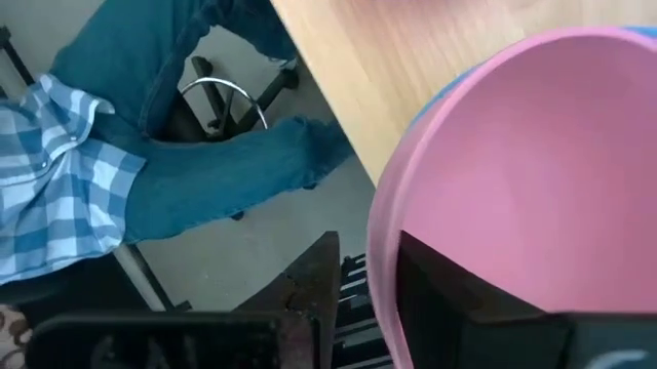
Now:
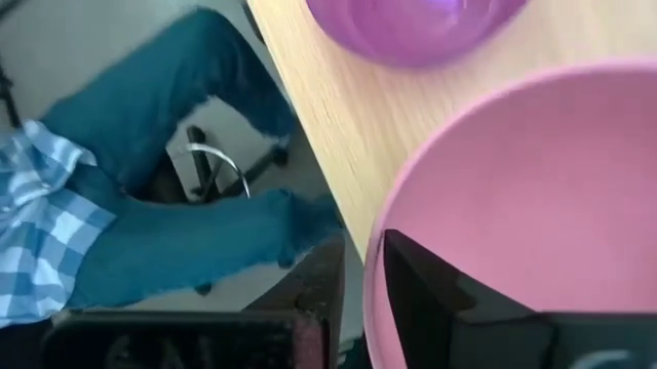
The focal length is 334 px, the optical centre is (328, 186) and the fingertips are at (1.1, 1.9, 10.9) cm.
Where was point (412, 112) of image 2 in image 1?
[417, 45]
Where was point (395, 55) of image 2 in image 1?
out of view
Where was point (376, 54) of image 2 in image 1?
out of view
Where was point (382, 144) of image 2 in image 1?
[388, 79]
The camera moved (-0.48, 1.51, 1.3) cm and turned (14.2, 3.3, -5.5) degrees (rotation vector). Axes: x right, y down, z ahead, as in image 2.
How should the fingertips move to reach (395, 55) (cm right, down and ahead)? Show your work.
Match in image 1: out of view, so can't triangulate
Depth: about 18.2 cm
Right of the camera = (x - centre x) * depth / focal length = (395 - 328) * 18.2 / 334 = 3.7 cm
Down from the camera = (y - centre y) * depth / focal length = (55 - 186) * 18.2 / 334 = -7.1 cm
From the fingertips = (right, down, depth) - fingertips = (3.7, -7.1, 18.2) - (1.1, 1.9, 10.9) = (2.6, -9.0, 7.3) cm
Between the fingers? no
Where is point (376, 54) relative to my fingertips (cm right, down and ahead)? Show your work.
Match in image 1: out of view, so can't triangulate
Depth: about 18.2 cm
Right of the camera = (x - centre x) * depth / focal length = (376 - 328) * 18.2 / 334 = 2.6 cm
Down from the camera = (y - centre y) * depth / focal length = (54 - 186) * 18.2 / 334 = -7.2 cm
From the fingertips = (right, down, depth) - fingertips = (2.6, -7.2, 18.2) - (1.1, 1.9, 10.9) = (1.5, -9.1, 7.3) cm
Between the fingers? no
